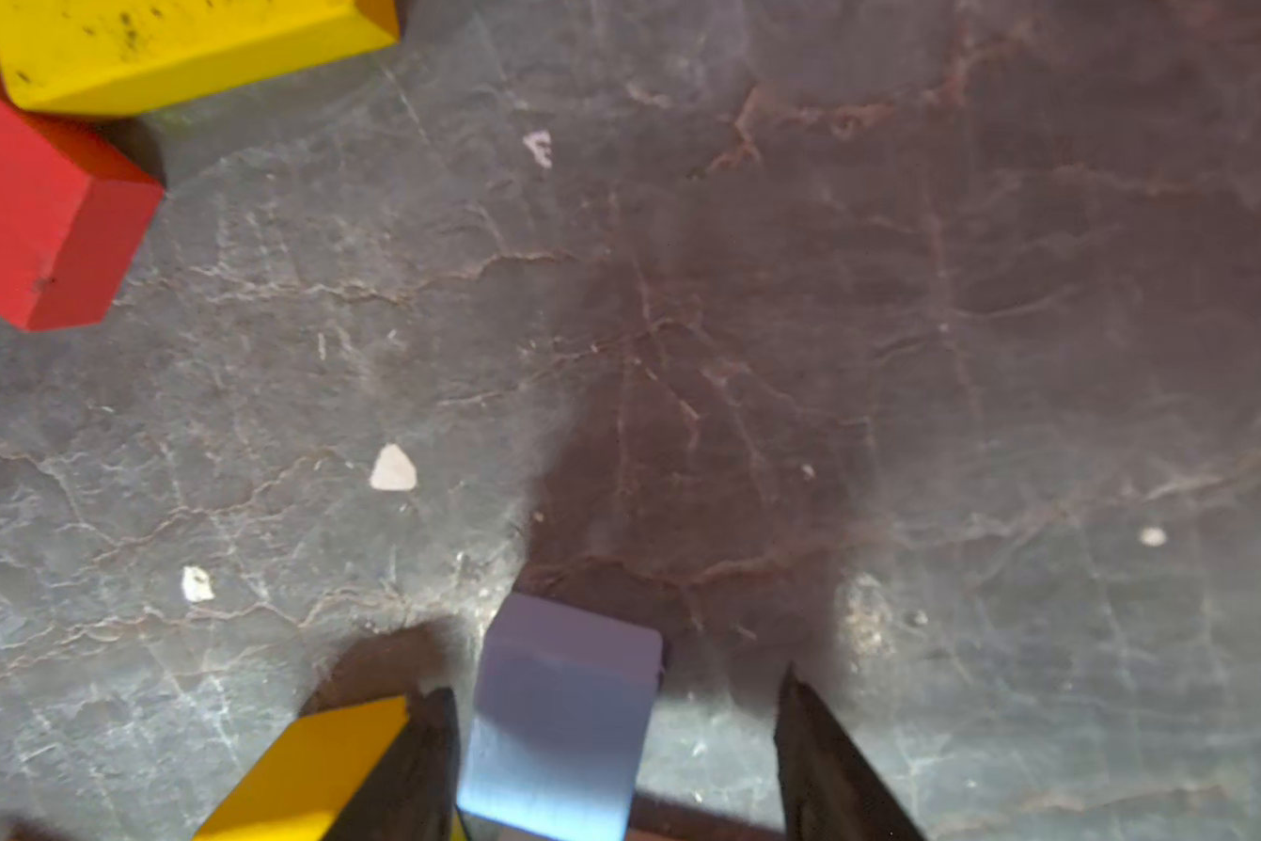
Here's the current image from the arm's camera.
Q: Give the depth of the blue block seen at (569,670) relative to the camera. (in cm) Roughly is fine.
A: 10 cm
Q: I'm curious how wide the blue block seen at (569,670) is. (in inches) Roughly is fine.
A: 1 in
